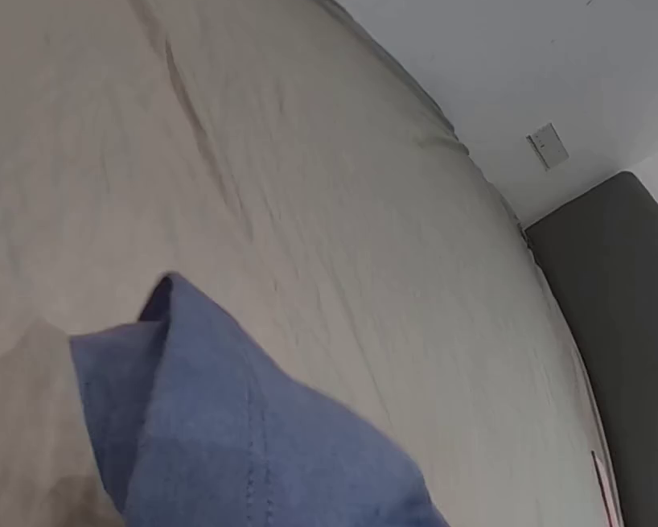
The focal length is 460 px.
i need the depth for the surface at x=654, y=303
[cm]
119.4cm
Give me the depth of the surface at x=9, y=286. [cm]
14.1cm
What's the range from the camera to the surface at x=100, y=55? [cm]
25.6cm
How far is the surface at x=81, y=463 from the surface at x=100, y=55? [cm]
25.1cm
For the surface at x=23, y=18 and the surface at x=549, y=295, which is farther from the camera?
the surface at x=549, y=295
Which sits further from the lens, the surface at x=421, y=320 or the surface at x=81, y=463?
the surface at x=421, y=320
